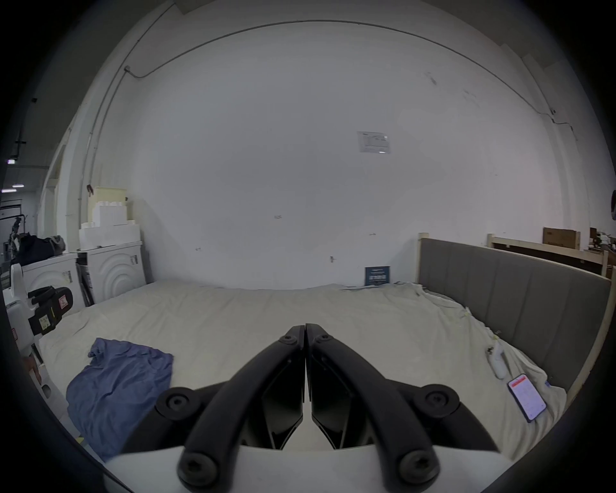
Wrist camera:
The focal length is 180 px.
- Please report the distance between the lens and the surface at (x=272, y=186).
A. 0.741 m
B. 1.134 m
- B.
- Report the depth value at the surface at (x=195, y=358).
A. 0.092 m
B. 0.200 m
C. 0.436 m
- C.
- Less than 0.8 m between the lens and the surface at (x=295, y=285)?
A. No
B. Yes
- A.
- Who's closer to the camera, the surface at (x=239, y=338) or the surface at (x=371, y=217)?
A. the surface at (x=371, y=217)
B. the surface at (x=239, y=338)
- B.
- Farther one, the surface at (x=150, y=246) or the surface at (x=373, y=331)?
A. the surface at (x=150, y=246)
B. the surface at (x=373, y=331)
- A.
